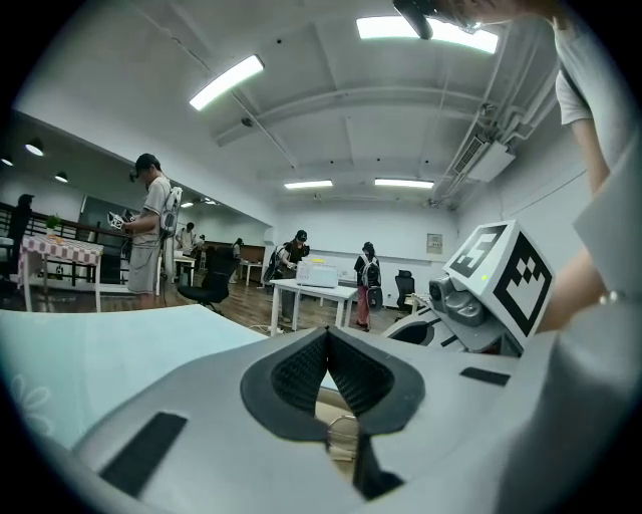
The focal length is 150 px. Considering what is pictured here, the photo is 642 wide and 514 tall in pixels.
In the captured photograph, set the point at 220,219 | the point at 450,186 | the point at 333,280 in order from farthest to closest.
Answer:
the point at 220,219, the point at 450,186, the point at 333,280

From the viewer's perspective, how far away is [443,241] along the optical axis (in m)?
3.461

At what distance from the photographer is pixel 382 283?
152.76 inches

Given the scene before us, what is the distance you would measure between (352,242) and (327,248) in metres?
0.735

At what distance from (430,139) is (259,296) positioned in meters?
4.761

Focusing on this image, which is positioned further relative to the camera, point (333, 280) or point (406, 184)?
point (406, 184)

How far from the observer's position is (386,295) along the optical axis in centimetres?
381.8

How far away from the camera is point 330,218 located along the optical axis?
4386 millimetres

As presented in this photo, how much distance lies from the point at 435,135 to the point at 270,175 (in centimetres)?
391.9

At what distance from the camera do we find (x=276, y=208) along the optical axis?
15.963 feet

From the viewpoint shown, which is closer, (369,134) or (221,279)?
(221,279)

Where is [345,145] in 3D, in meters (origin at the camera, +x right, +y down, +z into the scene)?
(0.457, -2.193, 2.634)

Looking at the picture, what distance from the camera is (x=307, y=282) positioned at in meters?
1.534

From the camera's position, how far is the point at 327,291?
1.449m

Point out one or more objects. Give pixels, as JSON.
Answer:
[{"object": "small metal ring", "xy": [344, 429]}]

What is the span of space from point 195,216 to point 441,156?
8.446m

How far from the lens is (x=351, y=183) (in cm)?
369.4

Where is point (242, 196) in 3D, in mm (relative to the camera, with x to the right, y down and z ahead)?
(-2100, -1524, 3552)
